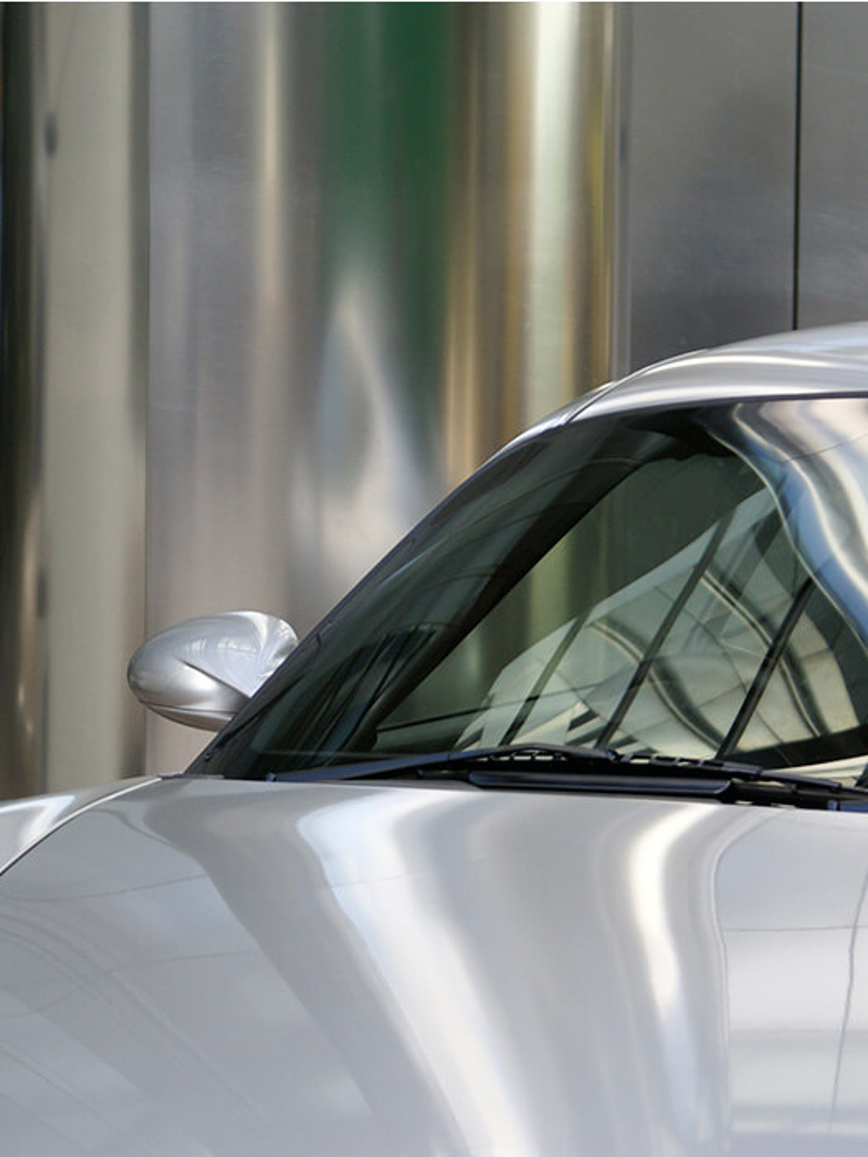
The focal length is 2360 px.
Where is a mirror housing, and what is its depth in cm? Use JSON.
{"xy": [209, 665], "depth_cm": 289.4}
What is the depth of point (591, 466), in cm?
283.5
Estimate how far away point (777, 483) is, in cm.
265.1
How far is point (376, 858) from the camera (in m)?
2.251
